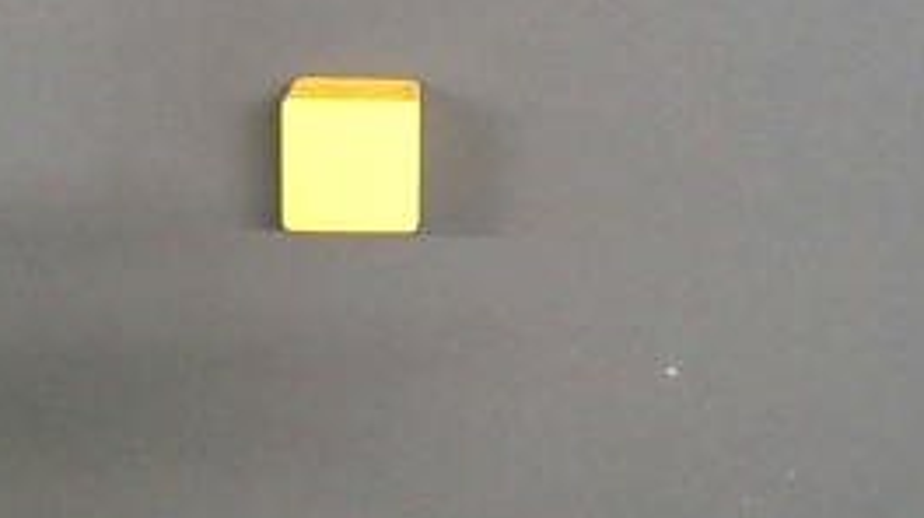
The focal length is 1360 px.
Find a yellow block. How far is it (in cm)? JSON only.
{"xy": [351, 127], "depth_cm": 49.1}
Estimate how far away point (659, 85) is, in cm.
54.3
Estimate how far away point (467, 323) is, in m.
0.561
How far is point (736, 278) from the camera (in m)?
0.555
